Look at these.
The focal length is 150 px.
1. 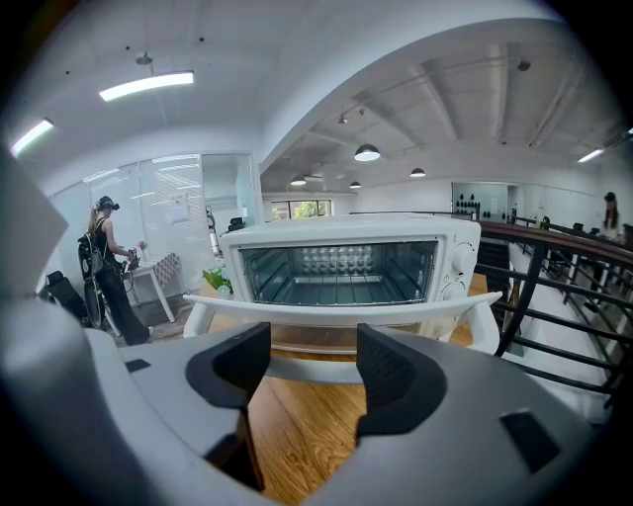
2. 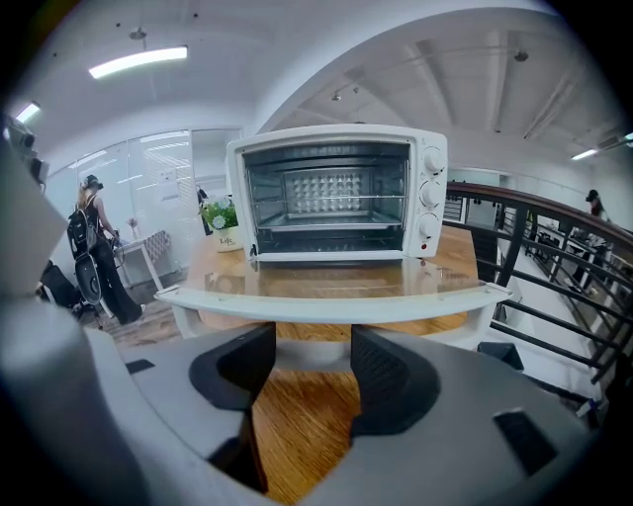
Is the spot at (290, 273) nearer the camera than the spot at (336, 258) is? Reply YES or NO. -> YES
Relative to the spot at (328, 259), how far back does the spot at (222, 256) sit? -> 0.4 ft
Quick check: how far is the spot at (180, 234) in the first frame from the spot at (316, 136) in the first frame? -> 13.0 ft
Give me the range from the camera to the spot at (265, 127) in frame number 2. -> 6.8 ft
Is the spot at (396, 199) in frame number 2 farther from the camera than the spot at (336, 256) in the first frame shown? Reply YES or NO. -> NO
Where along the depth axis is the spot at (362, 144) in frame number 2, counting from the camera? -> 0.8 ft
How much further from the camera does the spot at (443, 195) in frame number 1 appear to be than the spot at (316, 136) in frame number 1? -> 1.7 ft
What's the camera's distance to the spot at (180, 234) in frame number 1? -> 6.9 ft
